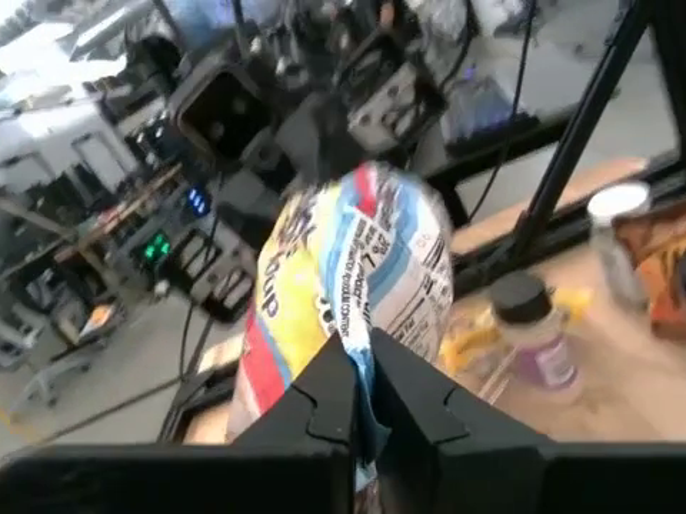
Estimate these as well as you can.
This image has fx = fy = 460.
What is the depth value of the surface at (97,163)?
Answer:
It's about 465.0 centimetres away.
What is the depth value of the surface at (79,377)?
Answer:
It's about 346.3 centimetres away.
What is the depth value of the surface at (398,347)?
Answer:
It's about 9.2 centimetres away.
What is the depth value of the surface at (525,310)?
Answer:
It's about 35.1 centimetres away.
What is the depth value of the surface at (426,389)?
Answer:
It's about 7.4 centimetres away.
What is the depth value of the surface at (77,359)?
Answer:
It's about 367.0 centimetres away.
